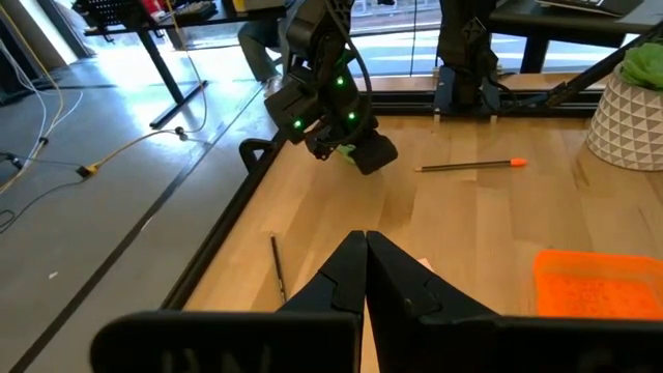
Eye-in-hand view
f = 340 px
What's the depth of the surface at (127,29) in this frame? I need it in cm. 215.9 centimeters.
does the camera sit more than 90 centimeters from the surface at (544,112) No.
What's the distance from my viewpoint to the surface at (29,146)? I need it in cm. 289.5 centimeters.
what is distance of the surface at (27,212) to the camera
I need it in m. 2.185 meters.
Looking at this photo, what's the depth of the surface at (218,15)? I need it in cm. 196.3 centimeters.
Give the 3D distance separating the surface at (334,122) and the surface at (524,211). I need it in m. 0.312 meters.
